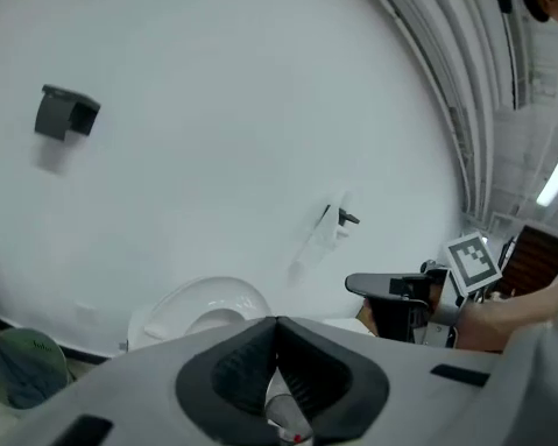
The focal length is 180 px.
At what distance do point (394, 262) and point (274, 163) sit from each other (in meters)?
1.431

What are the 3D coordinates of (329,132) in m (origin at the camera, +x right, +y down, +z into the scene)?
(0.227, -0.414, 0.742)

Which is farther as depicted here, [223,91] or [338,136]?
[338,136]

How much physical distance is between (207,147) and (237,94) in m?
0.214

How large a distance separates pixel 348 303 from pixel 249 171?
1.198m

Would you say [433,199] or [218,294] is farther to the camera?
[433,199]

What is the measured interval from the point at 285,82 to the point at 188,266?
811 mm

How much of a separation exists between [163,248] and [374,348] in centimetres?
67.9

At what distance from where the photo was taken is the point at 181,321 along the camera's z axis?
31.3 centimetres

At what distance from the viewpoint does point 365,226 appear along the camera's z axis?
1.045 m

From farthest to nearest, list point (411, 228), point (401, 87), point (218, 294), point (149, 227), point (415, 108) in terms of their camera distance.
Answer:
point (411, 228) → point (415, 108) → point (401, 87) → point (149, 227) → point (218, 294)

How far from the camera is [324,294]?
104.5cm

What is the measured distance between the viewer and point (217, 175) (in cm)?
58.4

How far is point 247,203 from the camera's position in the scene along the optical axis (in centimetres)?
66.4

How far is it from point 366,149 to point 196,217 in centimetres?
90.8

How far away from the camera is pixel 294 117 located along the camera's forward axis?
649 mm

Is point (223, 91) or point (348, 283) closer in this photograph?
point (348, 283)

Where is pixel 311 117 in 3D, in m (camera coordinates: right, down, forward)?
(0.139, -0.450, 0.683)

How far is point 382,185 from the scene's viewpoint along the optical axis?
1029 mm

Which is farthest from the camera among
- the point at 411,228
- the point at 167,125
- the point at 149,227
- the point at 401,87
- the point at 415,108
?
the point at 411,228

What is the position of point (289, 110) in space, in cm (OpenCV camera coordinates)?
(4.3, -44.7, 63.3)

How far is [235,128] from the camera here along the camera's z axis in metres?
0.567

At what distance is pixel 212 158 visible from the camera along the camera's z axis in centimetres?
56.2
